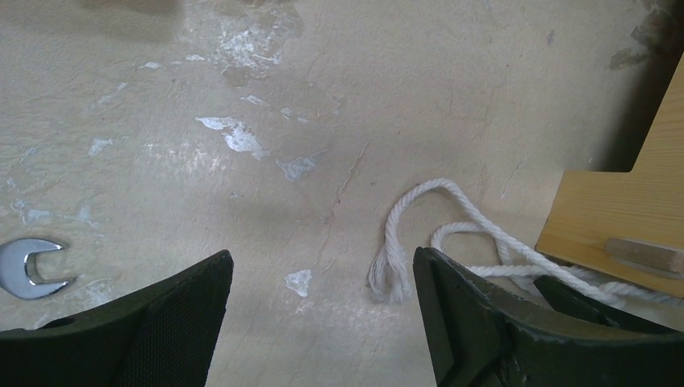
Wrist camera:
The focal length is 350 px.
Question: Does the chrome wrench near [28, 268] appear on the left or right relative to the tool tip?
Answer: left

Question: How far past the fingertips, in the pointing direction, is the chrome wrench near [28, 268]? In cm, please.
Answer: 1.1

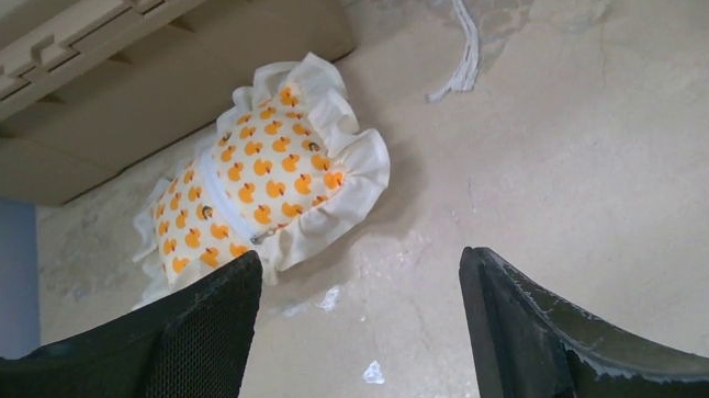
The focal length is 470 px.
Question: Does the pillow near [252, 180] appear on the left or right relative to the tool tip?
Answer: left

Question: How far past the fingertips, in the pointing direction, is the pillow near [252, 180]? In cm, please.
Answer: 17.2

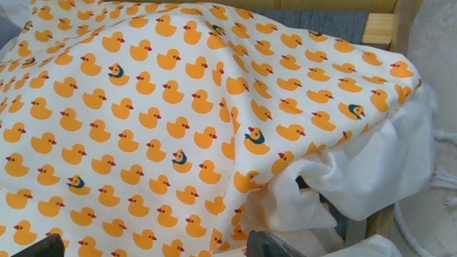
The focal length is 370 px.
Question: Does the cushion near [154, 140] appear on the left or right relative to the tool tip?
Answer: left

Question: How far past the fingertips, in the pointing direction, is the cushion near [154, 140]? In cm, please.
Answer: 11.5

